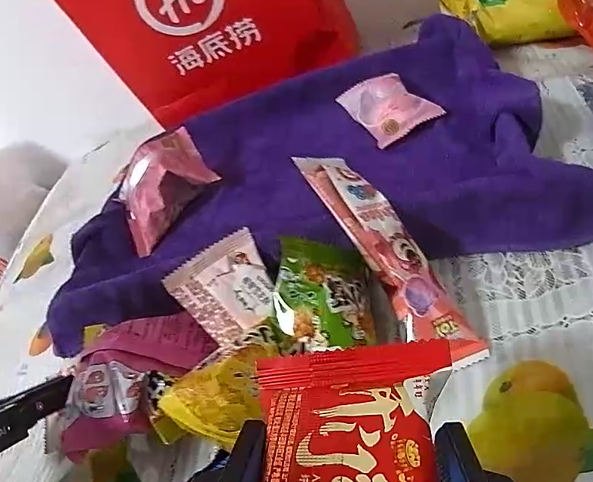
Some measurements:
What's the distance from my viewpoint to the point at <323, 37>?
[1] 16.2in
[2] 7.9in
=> [1]
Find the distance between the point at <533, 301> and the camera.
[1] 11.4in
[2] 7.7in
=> [2]
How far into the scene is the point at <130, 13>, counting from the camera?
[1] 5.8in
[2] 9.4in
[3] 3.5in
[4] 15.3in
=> [4]
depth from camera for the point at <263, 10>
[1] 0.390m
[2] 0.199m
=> [1]
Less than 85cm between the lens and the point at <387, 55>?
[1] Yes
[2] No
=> [1]
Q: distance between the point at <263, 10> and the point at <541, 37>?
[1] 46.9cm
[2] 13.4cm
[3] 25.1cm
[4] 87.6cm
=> [3]
